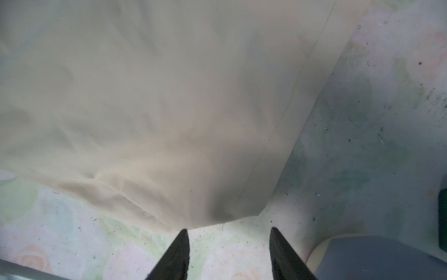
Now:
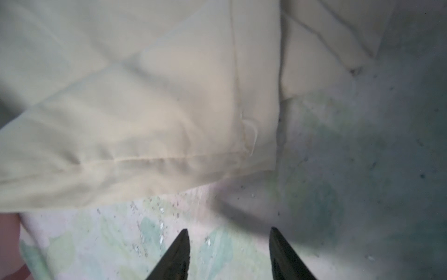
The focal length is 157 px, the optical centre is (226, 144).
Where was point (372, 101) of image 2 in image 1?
[330, 89]
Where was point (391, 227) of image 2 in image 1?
[331, 173]
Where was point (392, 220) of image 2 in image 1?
[332, 168]
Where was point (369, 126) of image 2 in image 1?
[326, 104]
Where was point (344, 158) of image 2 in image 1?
[311, 123]
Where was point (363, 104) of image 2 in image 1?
[325, 90]
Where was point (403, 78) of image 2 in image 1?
[345, 79]
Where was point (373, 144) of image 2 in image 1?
[327, 116]
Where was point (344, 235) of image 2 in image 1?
[305, 177]
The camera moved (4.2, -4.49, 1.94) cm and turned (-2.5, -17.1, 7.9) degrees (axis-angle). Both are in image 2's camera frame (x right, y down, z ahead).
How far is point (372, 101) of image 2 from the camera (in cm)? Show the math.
Same point in image 1: (330, 89)
Lens distortion: small
Without the rotation = (330, 89) rotated by (2.5, 17.1, -7.9) degrees = (407, 40)
Parallax in y = 40 - 101 = -61 px
Pixels from centre = 40 - 144 = -104 px
Depth = (focal length · move down - pixels from centre · move ahead) / parallax = (157 · (-4.49) - (-104) · 1.94) / (-61) = (-704.93 - (-201.76)) / (-61) = -503.17 / (-61) = 8.2 cm
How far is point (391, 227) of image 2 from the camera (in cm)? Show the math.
Same point in image 1: (331, 173)
Lens distortion: small, but non-square pixels can throw off triangulation
Estimated depth ≈ 9.7 cm
